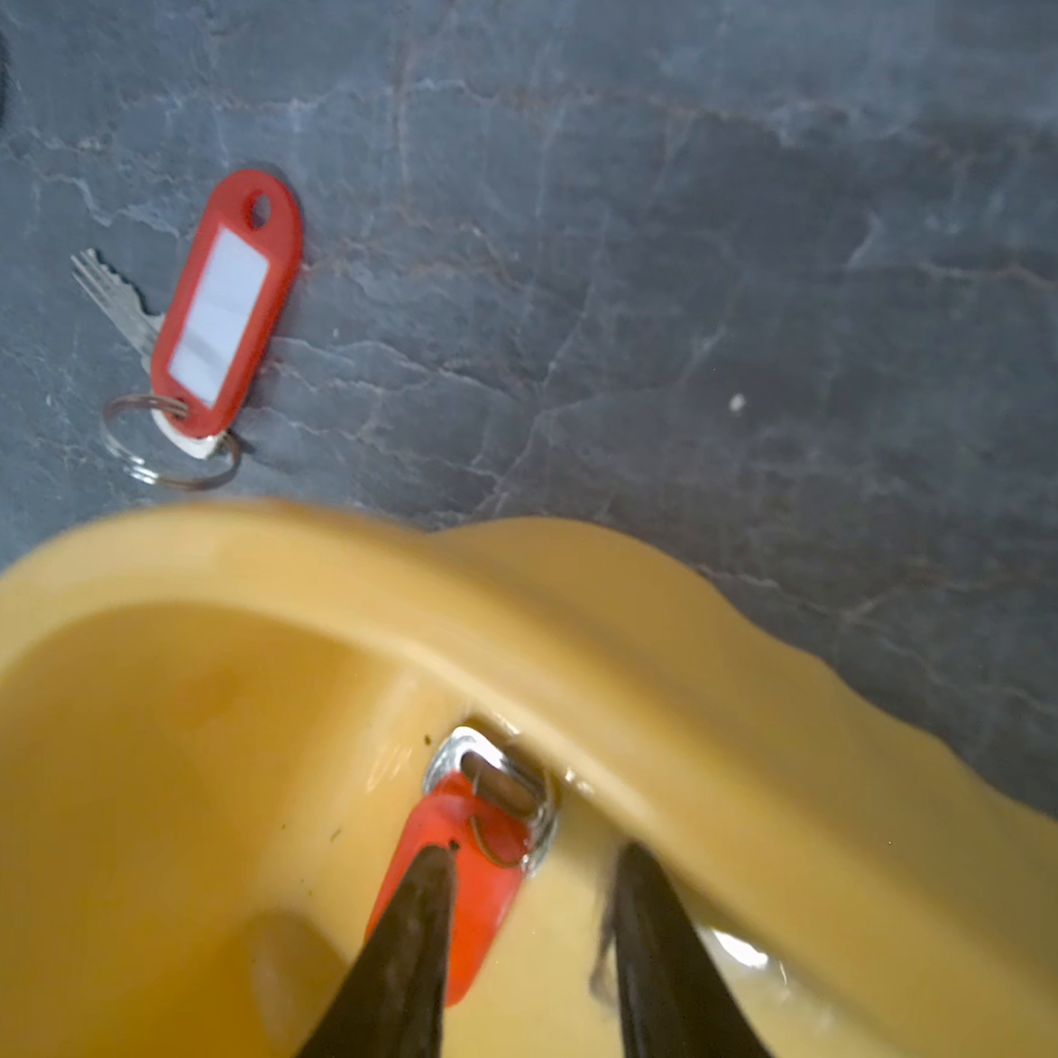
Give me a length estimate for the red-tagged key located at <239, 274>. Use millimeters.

49 millimeters.

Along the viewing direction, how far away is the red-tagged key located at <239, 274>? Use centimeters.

11.1 centimeters.

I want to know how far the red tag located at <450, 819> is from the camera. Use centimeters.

10.2 centimeters.

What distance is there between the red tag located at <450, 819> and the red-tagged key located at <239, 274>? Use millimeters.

98 millimeters.

